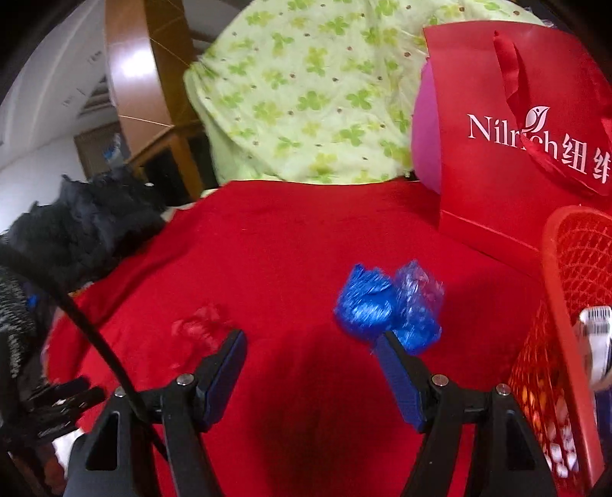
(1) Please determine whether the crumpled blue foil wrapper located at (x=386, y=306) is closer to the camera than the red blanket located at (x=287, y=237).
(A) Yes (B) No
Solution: (A) Yes
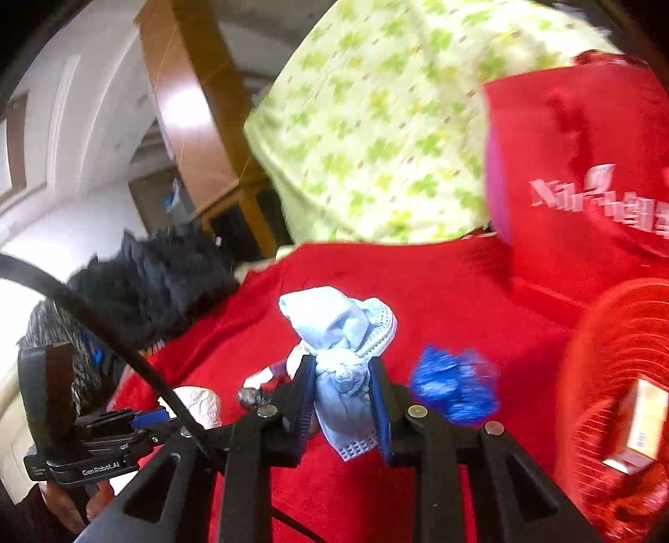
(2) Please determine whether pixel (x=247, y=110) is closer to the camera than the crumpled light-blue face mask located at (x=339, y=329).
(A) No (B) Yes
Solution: (A) No
